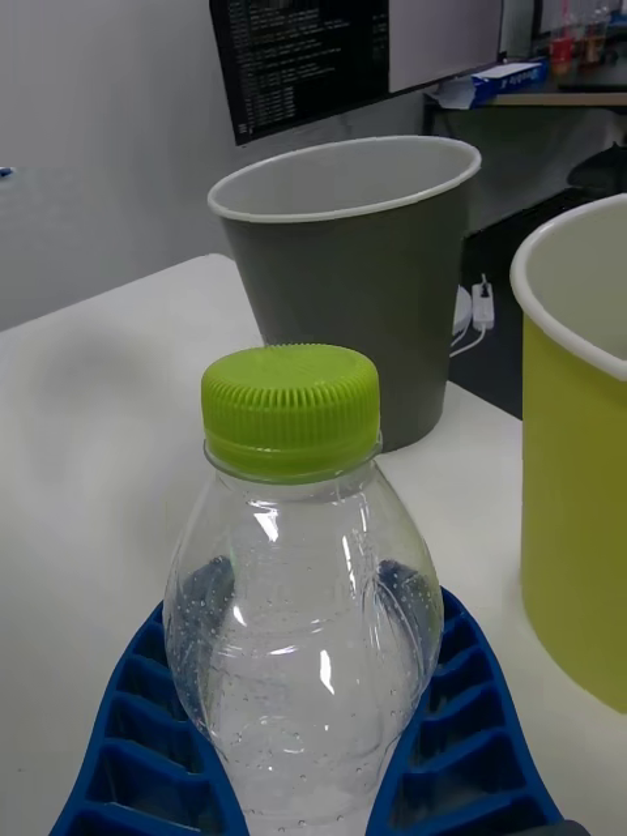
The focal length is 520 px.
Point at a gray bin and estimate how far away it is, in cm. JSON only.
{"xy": [378, 251], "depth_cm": 33.4}
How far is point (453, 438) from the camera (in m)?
0.476
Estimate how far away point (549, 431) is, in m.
0.216
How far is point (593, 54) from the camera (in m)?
1.858
